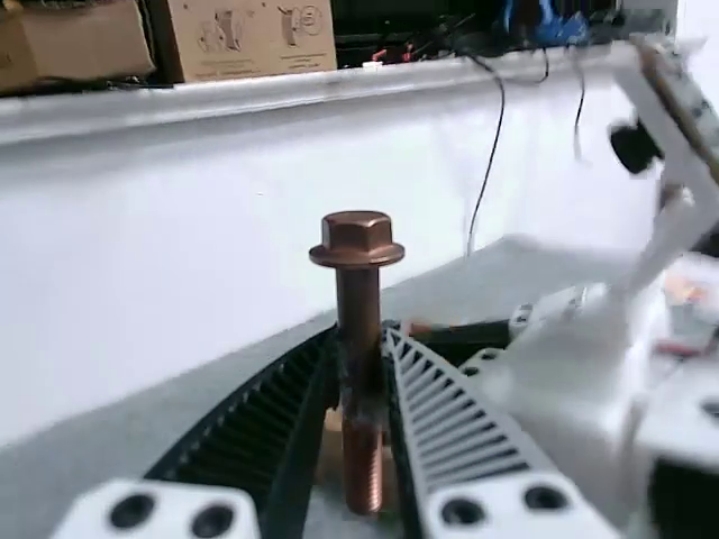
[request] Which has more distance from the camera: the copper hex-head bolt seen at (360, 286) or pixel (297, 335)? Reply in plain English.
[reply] Pixel (297, 335) is the more distant one.
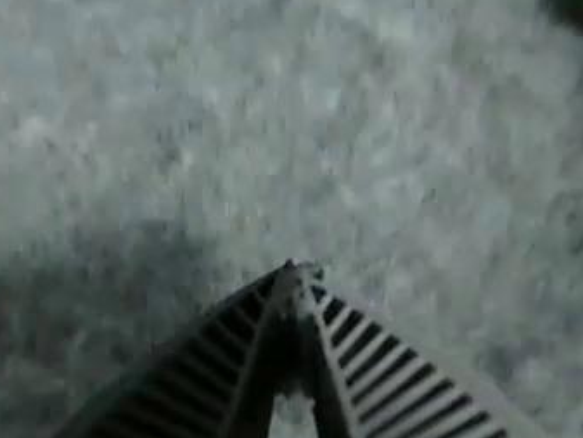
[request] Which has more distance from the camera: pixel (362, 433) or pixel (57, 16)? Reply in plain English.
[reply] Pixel (57, 16) is the more distant one.
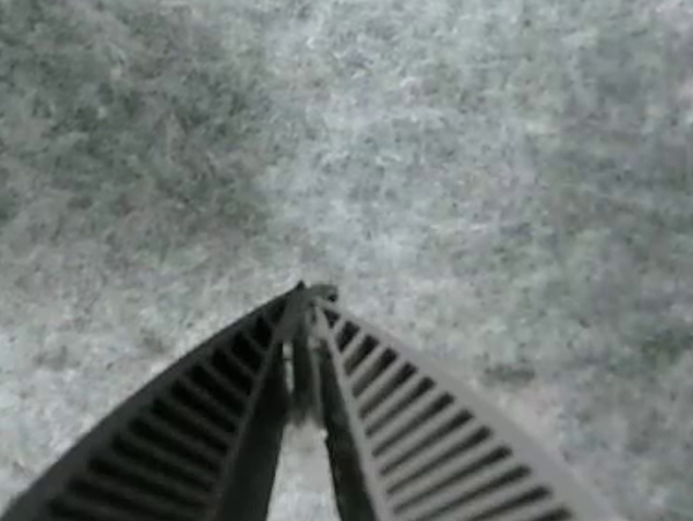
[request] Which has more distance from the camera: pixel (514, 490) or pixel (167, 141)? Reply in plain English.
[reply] Pixel (167, 141) is the more distant one.
